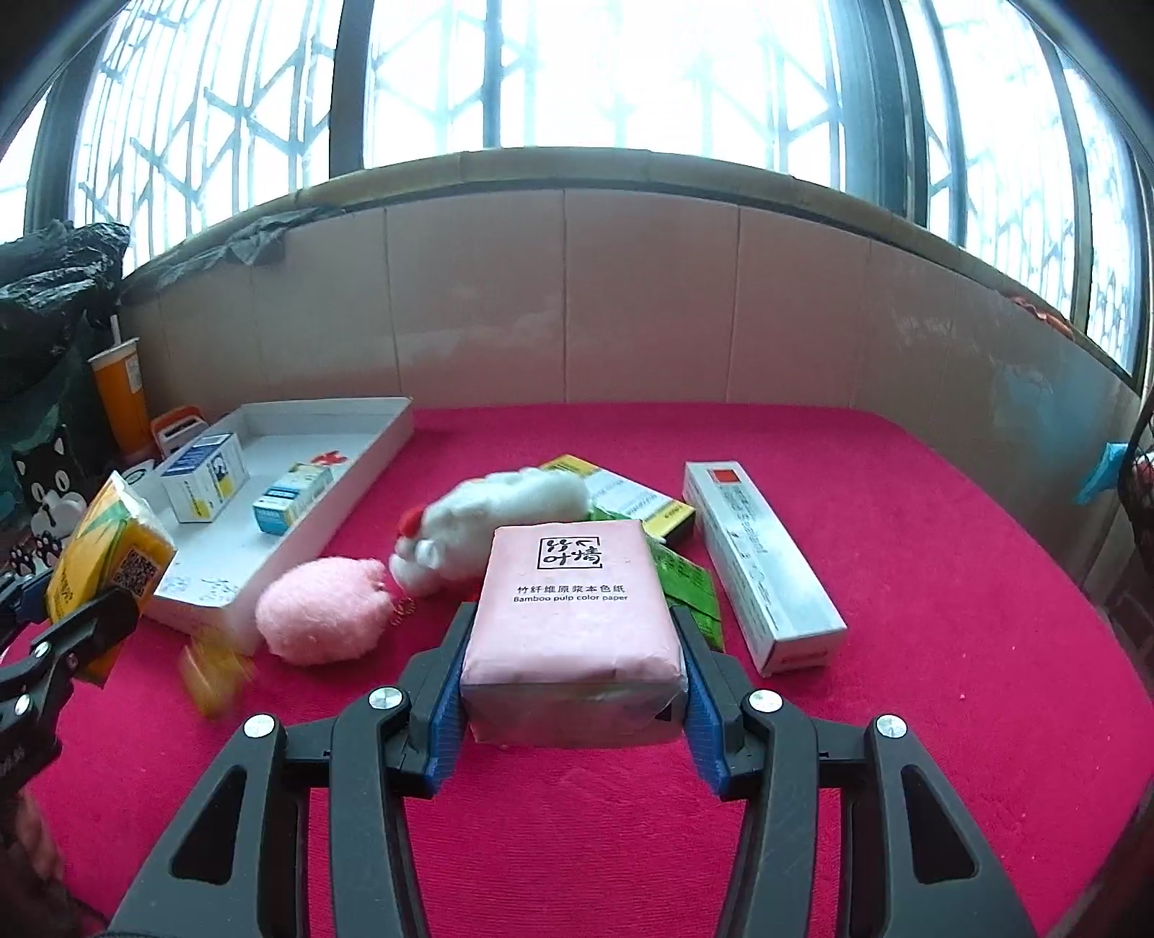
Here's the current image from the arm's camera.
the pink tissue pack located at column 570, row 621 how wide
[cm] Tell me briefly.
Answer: Roughly 4.7 cm.
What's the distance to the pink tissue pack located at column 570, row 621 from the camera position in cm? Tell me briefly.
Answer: Looks like 9.8 cm.
